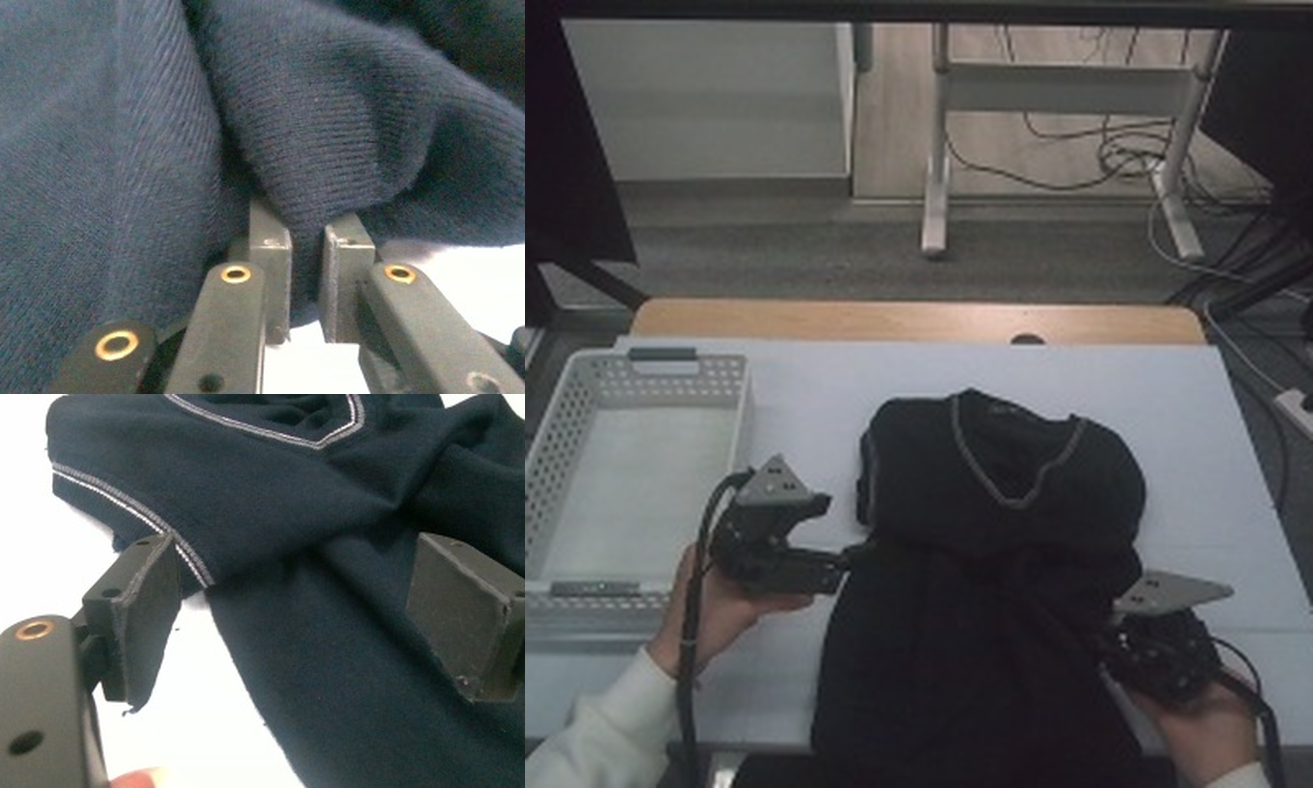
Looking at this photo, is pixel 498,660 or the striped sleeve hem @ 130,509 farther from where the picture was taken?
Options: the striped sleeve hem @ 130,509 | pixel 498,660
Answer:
the striped sleeve hem @ 130,509
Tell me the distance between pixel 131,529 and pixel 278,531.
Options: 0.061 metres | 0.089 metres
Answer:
0.089 metres
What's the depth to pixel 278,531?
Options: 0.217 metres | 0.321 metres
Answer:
0.217 metres
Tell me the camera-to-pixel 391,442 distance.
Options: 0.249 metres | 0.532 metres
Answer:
0.249 metres
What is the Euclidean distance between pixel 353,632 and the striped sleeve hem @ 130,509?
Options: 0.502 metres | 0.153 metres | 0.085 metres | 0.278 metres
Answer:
0.153 metres
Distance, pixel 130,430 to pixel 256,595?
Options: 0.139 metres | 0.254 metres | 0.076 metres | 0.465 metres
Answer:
0.139 metres
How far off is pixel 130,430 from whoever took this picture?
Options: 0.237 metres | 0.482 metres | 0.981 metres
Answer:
0.237 metres
